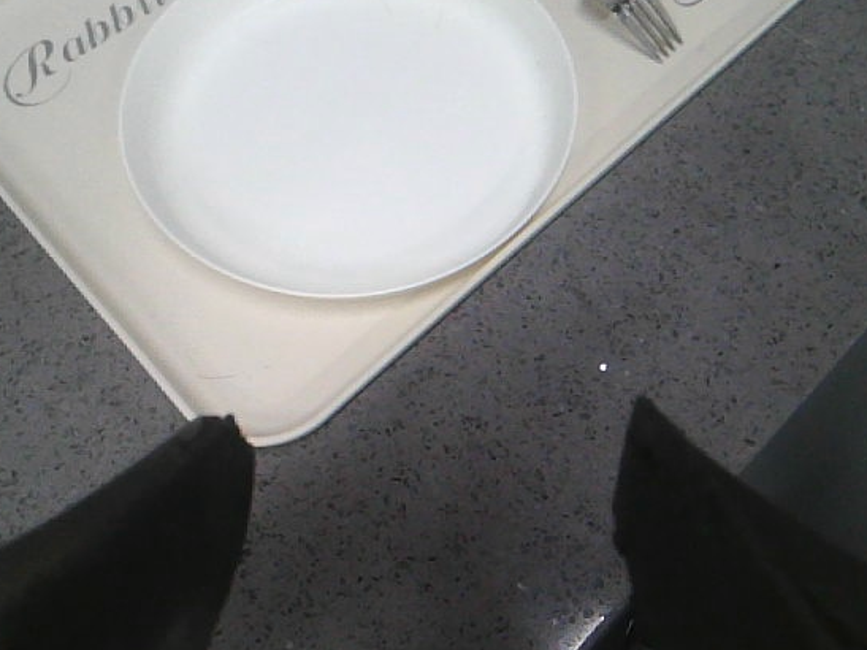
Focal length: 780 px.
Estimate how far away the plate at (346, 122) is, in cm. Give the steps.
Real span ≈ 18.3 cm
Edges: (121, 125), (574, 125)
Apparent span = 574 − 121 = 453 px
Distance from the camera = focal length × real span ÷ apparent span = 780 × 18.3 ÷ 453 = 31.5 cm
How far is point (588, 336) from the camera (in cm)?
29.3
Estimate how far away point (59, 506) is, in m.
0.271
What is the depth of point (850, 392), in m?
0.283
